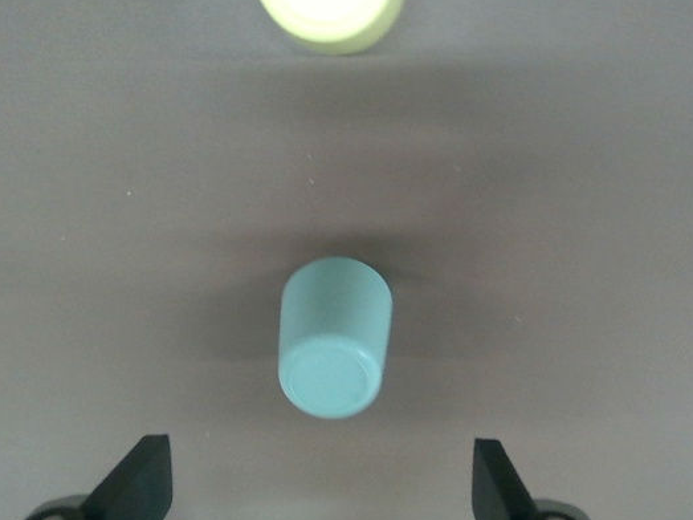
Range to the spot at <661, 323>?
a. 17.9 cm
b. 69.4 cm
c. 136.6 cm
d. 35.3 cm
d
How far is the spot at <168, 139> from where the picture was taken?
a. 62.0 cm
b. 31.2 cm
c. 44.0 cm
b
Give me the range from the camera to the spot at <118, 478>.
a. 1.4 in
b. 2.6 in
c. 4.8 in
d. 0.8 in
c
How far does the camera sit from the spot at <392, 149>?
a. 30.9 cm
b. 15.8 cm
a
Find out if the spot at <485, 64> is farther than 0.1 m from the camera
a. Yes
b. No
a
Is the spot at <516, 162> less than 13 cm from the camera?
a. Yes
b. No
b
